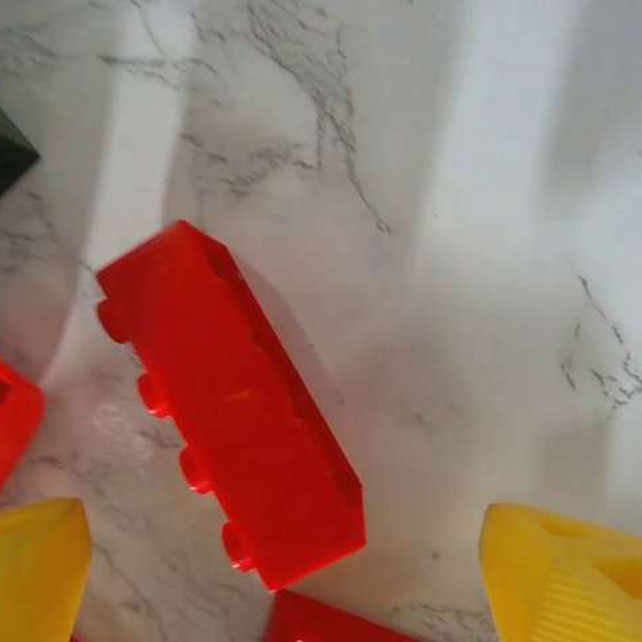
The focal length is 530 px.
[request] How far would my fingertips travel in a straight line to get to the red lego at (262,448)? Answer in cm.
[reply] 1.7 cm
